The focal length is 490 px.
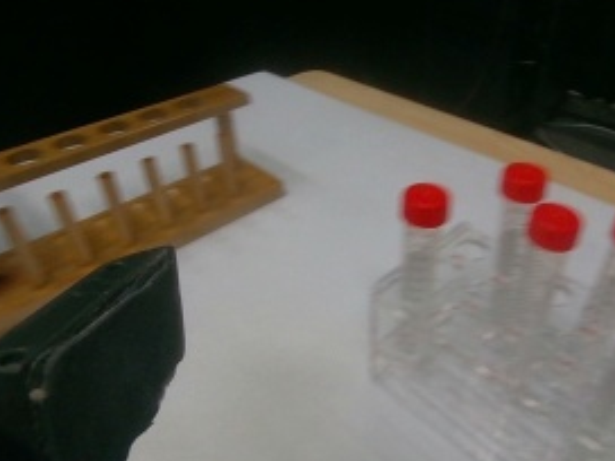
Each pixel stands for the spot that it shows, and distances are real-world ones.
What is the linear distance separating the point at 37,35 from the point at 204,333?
792 millimetres

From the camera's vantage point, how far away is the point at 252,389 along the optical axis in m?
0.28

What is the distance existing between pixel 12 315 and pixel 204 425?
0.15m

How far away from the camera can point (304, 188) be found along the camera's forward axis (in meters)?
0.45

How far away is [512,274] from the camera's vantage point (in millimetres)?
235

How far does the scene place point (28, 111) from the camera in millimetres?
957

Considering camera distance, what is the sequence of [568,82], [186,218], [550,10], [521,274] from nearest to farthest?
[521,274] < [186,218] < [550,10] < [568,82]

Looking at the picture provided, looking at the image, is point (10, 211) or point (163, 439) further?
point (10, 211)

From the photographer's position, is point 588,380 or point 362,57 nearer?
point 588,380

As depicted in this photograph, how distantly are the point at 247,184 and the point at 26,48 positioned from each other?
673 millimetres

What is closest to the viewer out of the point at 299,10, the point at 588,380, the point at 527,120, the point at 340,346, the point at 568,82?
the point at 588,380

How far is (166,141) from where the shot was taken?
0.54 metres

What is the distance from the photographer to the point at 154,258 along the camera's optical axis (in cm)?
8.4

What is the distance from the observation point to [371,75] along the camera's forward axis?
165.6 cm

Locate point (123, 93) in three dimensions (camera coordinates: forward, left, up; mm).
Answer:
(1064, 373, 281)

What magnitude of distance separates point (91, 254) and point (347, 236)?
185mm

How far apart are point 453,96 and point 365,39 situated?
341 millimetres

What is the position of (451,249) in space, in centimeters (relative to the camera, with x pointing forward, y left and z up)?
(25.8, -7.8, -1.0)

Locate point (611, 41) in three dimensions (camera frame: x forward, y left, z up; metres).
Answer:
(1.864, -1.237, 0.773)

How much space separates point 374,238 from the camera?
385 mm

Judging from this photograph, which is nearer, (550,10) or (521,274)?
(521,274)

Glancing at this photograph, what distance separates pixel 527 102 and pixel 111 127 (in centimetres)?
159.1

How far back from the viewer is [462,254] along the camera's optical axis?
255 millimetres
